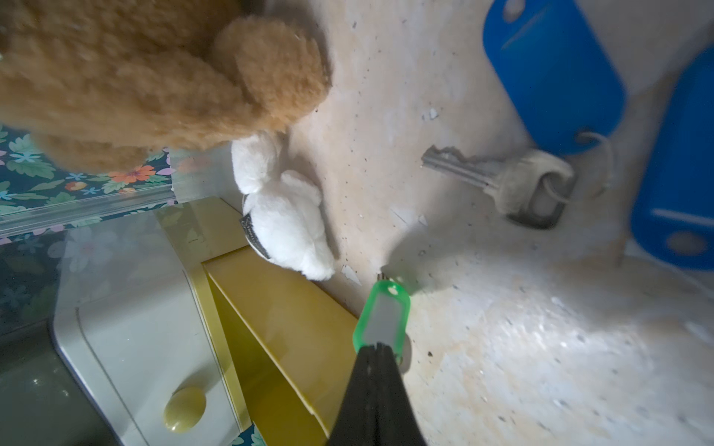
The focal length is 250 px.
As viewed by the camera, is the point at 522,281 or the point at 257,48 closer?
the point at 522,281

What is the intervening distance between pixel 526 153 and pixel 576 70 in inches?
0.88

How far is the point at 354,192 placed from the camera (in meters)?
0.146

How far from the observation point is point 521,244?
89 millimetres

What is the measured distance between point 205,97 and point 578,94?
131 mm

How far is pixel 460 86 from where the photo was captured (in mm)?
89

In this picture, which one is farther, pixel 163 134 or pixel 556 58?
pixel 163 134

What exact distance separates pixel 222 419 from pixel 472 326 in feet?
0.891

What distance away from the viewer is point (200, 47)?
0.366ft

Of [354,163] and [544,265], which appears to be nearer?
[544,265]

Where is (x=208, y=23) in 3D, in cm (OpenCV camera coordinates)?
(-7.3, -8.2, 11.3)

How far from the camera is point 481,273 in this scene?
103 mm

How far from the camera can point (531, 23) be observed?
2.75 inches

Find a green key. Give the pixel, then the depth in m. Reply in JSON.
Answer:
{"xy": [382, 312], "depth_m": 0.117}

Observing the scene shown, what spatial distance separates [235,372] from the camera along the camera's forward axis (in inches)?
9.58

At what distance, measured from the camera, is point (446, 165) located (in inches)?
3.92

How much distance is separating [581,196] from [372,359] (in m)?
0.080

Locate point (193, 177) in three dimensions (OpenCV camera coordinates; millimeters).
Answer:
(-321, -68, 460)
